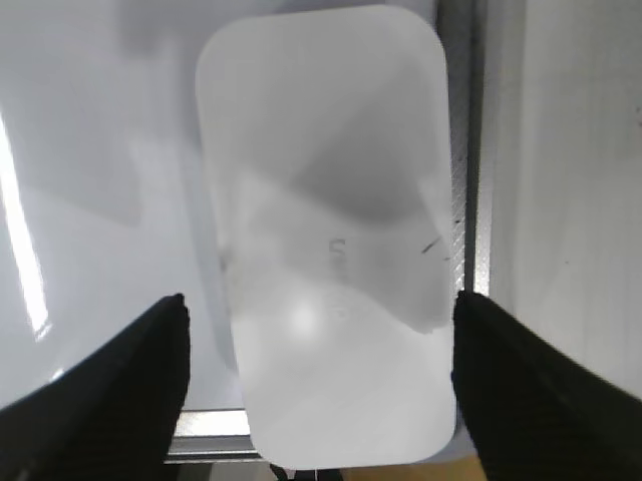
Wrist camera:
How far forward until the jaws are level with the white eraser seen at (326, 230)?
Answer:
1.3 cm
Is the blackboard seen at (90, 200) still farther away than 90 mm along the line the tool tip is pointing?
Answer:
no
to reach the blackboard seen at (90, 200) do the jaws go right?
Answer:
no
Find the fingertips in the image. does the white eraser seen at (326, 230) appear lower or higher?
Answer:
higher
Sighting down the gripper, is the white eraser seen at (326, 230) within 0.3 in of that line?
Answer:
no
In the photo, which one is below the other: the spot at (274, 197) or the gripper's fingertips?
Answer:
the gripper's fingertips
